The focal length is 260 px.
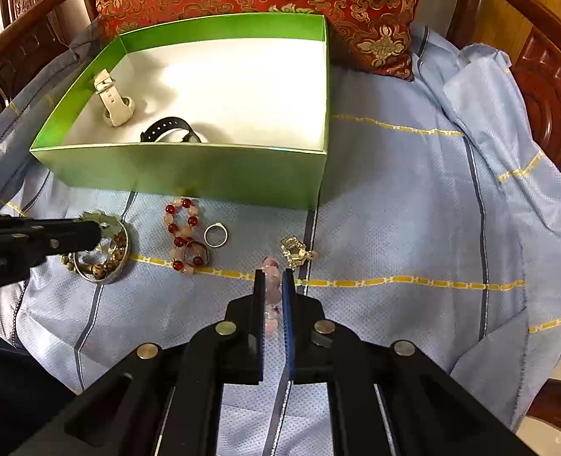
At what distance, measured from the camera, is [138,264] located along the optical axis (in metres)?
0.186

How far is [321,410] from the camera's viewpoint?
13.4 cm

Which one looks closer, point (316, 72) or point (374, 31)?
point (374, 31)

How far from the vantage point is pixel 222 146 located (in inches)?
5.42

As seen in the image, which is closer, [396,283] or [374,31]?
[396,283]

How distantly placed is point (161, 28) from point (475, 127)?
37.4 cm

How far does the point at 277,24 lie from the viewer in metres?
0.220

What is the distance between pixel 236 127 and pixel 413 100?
207 millimetres

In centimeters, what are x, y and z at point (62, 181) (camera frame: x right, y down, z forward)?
(-24.3, -4.7, 20.6)

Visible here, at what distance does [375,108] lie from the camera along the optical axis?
0.793 ft

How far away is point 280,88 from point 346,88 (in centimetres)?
7.6

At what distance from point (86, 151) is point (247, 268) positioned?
0.155 m

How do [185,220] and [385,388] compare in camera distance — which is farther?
[185,220]

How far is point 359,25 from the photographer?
203 mm

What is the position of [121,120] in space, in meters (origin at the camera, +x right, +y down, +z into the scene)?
(-0.179, -0.119, 0.231)

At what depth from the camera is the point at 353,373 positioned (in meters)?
0.061

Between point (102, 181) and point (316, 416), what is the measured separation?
0.257 meters

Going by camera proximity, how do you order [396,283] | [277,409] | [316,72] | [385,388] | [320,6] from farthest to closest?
[316,72]
[320,6]
[396,283]
[277,409]
[385,388]

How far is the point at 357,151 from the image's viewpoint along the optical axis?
21.9 centimetres

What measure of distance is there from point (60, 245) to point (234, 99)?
0.219 m

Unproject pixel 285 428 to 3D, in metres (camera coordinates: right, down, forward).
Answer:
(0.004, 0.129, 0.128)

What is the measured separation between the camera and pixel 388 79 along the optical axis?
26.5 cm

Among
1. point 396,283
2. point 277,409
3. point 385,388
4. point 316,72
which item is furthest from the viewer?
point 316,72
